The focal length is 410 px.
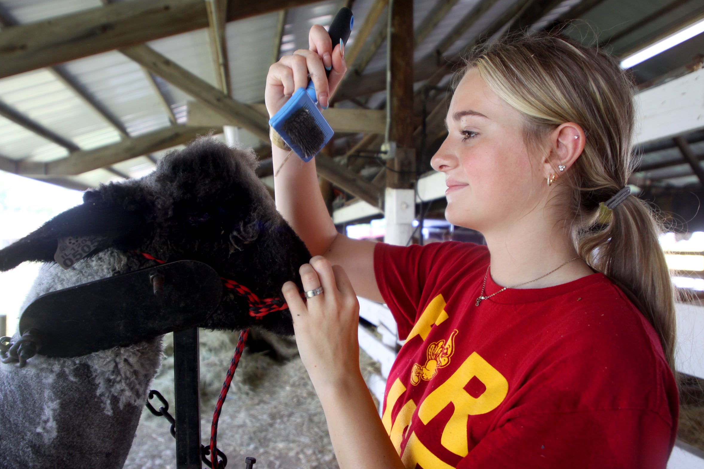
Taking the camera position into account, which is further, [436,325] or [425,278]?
[425,278]

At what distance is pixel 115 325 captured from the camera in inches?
25.1

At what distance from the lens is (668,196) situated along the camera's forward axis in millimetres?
5056

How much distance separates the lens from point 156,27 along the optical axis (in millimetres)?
2368

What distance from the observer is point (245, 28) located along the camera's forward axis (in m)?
3.60

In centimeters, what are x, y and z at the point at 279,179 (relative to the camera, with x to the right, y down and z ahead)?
(-19, -15, 109)

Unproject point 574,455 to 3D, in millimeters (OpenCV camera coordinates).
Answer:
(308, 307, 571)

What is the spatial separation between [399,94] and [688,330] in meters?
2.69

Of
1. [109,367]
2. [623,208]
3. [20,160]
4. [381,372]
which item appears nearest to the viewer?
[109,367]

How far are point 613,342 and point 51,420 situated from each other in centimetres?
89

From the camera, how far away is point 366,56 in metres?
5.01

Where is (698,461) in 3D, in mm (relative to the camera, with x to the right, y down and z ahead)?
(906, 594, 1079)

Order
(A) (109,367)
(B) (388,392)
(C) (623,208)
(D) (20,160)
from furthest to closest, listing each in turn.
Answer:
(D) (20,160) > (B) (388,392) > (C) (623,208) > (A) (109,367)

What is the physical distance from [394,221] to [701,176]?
4.99 meters

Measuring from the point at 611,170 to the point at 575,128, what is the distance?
5.4 inches

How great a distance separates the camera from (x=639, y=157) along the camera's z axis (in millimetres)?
1116

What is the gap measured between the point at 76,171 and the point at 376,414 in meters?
5.71

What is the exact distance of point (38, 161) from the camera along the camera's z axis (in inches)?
195

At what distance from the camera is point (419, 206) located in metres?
5.10

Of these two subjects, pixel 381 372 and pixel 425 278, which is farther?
pixel 381 372

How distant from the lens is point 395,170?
3257 millimetres

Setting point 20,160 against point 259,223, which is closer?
point 259,223

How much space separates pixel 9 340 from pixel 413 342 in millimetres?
819
